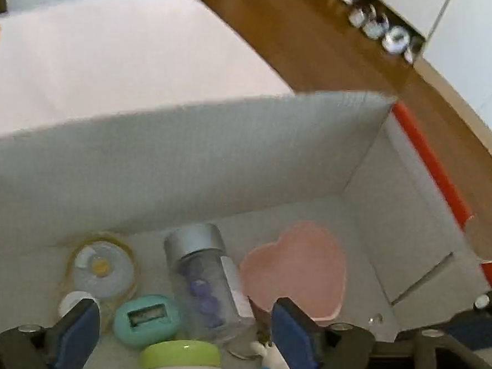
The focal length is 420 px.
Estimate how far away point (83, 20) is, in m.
0.431
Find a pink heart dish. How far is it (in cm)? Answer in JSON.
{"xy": [297, 277], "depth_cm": 25.8}
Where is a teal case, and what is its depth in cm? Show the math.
Location: (147, 318)
Edges: (113, 332), (177, 309)
Span in pixels = √((177 - 113)² + (332 - 309)²) = 68 px
Actual span ≈ 4.0 cm
Depth = focal length × actual span / span in pixels = 420 × 4.0 / 68 = 24.7 cm
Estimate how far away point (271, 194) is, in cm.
29.5
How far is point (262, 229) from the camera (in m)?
0.299
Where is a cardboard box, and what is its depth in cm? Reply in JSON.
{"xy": [169, 165], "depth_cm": 24.1}
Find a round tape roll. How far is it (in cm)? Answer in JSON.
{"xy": [102, 268], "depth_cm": 25.6}
